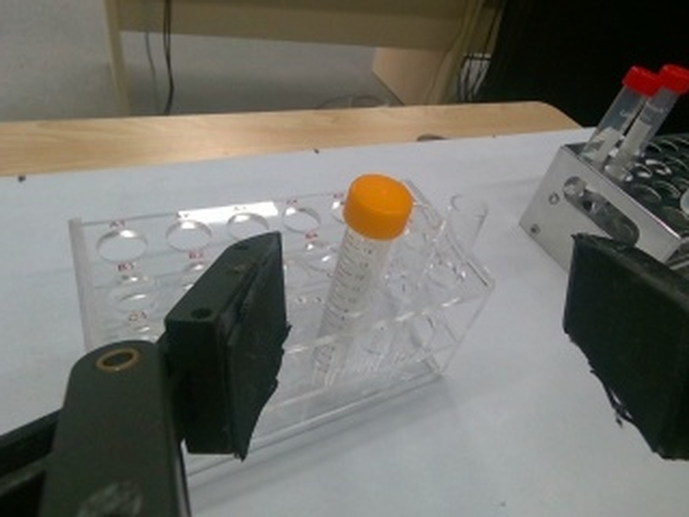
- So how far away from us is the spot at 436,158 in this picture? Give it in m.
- 0.417m.
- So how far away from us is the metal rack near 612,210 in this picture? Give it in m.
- 0.295m.
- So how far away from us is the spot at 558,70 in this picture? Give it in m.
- 1.282m.
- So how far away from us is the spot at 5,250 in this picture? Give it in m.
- 0.258m.
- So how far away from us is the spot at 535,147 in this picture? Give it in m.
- 0.471m.
